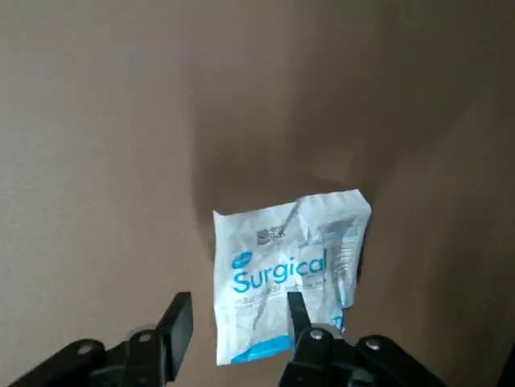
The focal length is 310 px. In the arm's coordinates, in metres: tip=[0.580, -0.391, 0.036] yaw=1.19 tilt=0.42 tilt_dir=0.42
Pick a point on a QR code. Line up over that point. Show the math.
QR code: at (267, 235)
Spot straight below the gripper: (230, 275)
Gap right in the image: about 0.023 m
Gap up in the image: about 0.020 m
Image right, in the arm's axes = (cos(yaw), sin(yaw)) = (cos(1.19), sin(1.19)) = (0.372, 0.928)
Image up, in the arm's axes = (-sin(yaw), cos(yaw)) = (-0.928, 0.372)
Move = gap right * image right + gap up * image up = 0.023 * (0.372, 0.928) + 0.020 * (-0.928, 0.372) = (-0.010, 0.029) m
Goal = tip + move = (0.580, -0.391) + (-0.010, 0.029) = (0.570, -0.362) m
Distance to move = sqrt((-0.010)^2 + 0.029^2) = 0.031 m
Lined up before moving (within 0.02 m)? 0.031 >= 0.02, so no
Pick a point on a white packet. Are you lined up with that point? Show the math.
White packet: at (301, 245)
Spot straight below the gripper: (230, 275)
Gap right in the image: about 0.043 m
Gap up in the image: about 0.010 m
Image right, in the arm's axes = (cos(yaw), sin(yaw)) = (cos(1.19), sin(1.19)) = (0.372, 0.928)
Image up, in the arm's axes = (-sin(yaw), cos(yaw)) = (-0.928, 0.372)
Move = gap right * image right + gap up * image up = 0.043 * (0.372, 0.928) + 0.010 * (-0.928, 0.372) = (0.007, 0.044) m
Goal = tip + move = (0.580, -0.391) + (0.007, 0.044) = (0.587, -0.347) m
Distance to move = sqrt(0.007^2 + 0.044^2) = 0.045 m
Lined up (within 0.02 m)? 0.045 >= 0.02, so no
